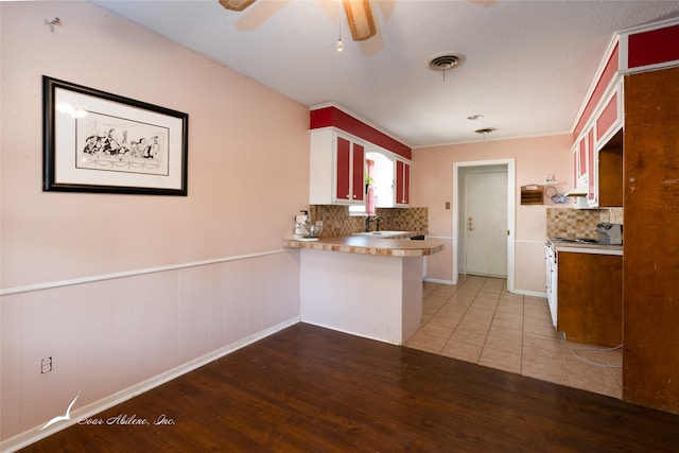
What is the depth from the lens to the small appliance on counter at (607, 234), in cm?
298.6
